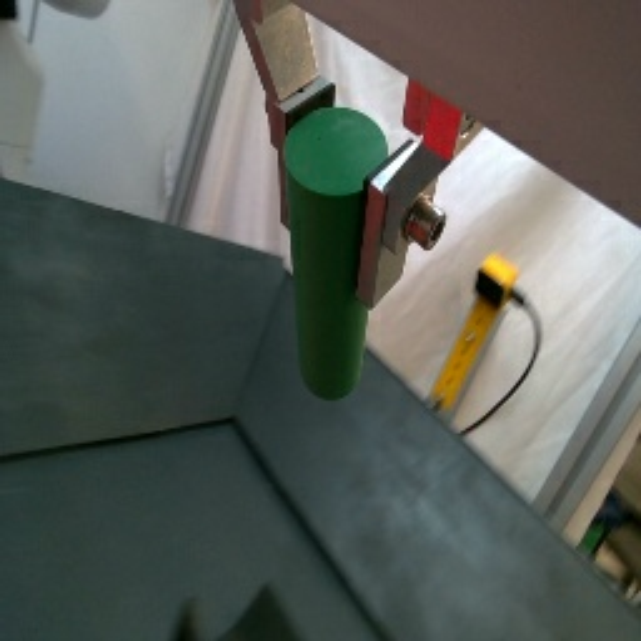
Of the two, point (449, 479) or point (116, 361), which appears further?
point (449, 479)

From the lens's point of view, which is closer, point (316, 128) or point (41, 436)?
point (316, 128)

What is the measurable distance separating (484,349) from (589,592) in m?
0.247

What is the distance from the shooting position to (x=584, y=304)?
1.705ft

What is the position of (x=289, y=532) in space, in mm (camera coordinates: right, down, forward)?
(-29, 191, 476)

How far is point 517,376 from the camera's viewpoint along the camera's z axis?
56.9 cm

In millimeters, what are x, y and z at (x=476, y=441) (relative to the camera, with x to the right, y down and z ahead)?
(249, 135, 593)

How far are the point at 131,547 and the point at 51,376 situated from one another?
0.508 ft

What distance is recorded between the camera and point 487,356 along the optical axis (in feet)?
1.949

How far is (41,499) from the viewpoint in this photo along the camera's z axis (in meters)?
0.355

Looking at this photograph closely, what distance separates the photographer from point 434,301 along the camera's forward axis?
628mm

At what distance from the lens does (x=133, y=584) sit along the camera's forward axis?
0.340 meters

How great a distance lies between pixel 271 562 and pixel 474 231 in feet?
1.483

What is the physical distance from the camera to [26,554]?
0.317m

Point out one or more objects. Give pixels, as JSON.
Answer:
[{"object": "yellow cable", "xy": [476, 331]}]

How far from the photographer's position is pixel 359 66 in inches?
29.61

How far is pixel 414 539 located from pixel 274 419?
0.724 feet

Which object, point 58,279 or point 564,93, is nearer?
point 564,93
